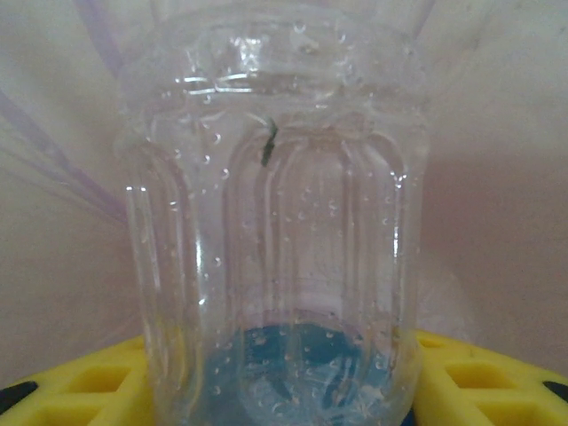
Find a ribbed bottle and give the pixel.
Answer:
[275,222]

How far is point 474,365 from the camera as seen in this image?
7.1cm

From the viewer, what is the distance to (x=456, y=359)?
0.072 meters

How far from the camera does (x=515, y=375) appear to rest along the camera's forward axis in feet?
0.225

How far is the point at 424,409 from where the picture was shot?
7.4 centimetres

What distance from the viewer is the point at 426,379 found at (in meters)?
0.074

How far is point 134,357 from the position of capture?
0.245 ft

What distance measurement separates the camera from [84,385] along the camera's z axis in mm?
72

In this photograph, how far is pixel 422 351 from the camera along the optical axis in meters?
0.080
